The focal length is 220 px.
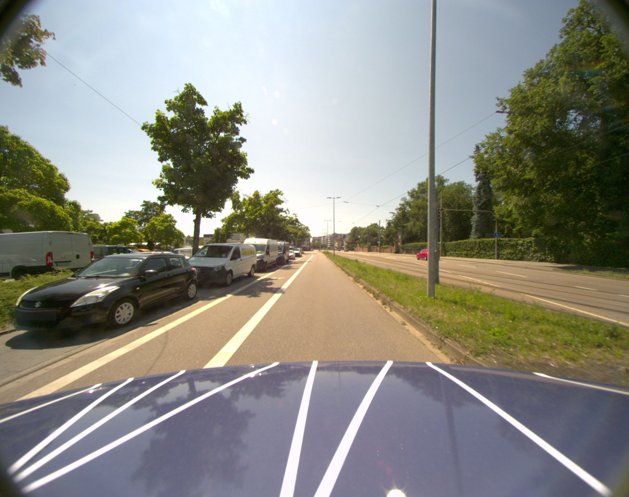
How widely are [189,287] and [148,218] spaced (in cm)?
5724

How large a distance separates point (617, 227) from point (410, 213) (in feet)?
115

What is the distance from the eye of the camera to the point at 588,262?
53.6 ft

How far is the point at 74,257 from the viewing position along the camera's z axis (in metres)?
11.2

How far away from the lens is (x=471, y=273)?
14846mm

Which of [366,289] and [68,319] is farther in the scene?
[366,289]

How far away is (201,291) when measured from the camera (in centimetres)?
913

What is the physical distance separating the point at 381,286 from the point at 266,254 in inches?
390

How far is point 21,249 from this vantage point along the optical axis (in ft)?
33.2

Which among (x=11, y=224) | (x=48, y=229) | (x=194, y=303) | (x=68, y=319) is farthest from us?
(x=48, y=229)

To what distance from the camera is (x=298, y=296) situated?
7.92 meters

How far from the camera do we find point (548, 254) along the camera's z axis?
63.7 ft

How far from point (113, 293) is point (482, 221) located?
119ft

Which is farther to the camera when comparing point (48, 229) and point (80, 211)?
point (80, 211)

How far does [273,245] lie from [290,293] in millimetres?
10675

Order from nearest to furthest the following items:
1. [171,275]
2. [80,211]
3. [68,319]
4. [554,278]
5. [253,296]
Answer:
1. [68,319]
2. [171,275]
3. [253,296]
4. [554,278]
5. [80,211]

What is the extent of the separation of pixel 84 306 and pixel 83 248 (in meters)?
11.0

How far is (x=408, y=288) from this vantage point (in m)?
7.93

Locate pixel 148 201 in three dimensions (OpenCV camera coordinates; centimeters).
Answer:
(-4024, -1197, 5301)

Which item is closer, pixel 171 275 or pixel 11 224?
pixel 171 275

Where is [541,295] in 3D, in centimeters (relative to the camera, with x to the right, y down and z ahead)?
(812, 160, 796)

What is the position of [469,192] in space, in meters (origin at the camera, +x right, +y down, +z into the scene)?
(29.33, -11.20, 42.13)

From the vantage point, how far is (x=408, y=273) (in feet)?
48.0
